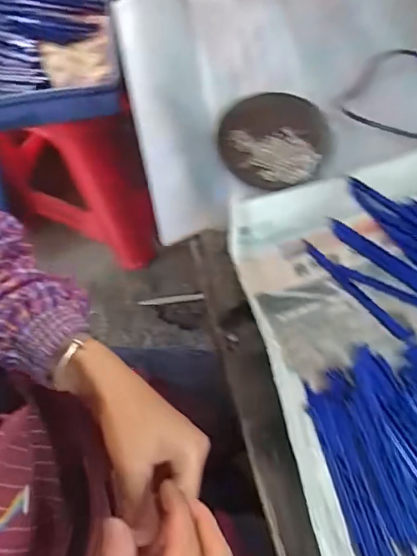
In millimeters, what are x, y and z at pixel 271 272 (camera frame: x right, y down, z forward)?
(58, -5, 409)

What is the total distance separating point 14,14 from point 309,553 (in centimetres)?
87.9

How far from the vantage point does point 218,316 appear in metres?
0.400

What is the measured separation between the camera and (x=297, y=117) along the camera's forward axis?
1.504 ft

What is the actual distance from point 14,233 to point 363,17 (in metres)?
0.449

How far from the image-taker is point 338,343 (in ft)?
1.267

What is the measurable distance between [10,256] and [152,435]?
17.9cm

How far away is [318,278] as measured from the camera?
410 mm

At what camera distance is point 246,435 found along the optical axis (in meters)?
0.373

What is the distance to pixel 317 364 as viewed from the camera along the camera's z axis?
1.229 ft

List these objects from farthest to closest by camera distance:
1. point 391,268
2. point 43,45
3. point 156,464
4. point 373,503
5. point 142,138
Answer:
point 43,45, point 142,138, point 391,268, point 373,503, point 156,464

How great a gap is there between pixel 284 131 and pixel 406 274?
187 mm

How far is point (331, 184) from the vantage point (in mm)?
434

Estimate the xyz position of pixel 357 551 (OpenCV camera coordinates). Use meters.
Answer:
(0.110, 0.202, 0.327)

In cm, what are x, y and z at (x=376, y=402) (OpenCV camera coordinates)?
(13.7, 10.2, 36.1)

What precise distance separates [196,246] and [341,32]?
30.0cm

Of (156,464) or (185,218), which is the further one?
(185,218)

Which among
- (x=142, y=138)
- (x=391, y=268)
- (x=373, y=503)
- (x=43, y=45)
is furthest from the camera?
(x=43, y=45)

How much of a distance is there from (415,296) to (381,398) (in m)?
0.098

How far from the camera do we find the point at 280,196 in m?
0.426

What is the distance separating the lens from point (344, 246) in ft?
1.369

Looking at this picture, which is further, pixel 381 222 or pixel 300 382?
pixel 381 222
